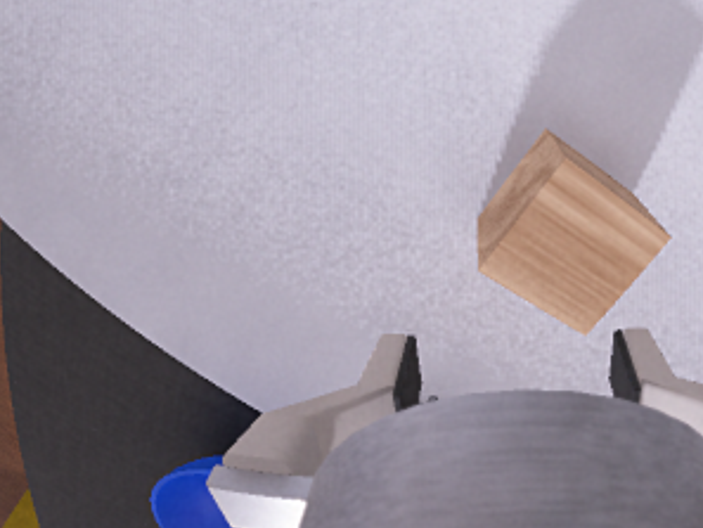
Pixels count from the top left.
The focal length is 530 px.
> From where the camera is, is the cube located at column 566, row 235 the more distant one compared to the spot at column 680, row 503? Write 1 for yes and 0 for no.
1
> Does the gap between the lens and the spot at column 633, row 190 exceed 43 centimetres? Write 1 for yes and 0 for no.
0
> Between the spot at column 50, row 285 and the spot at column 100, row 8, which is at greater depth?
the spot at column 50, row 285
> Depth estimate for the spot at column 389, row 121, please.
18.9 centimetres
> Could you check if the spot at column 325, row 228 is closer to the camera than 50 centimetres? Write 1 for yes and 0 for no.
1
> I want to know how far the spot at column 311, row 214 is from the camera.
21.2 centimetres
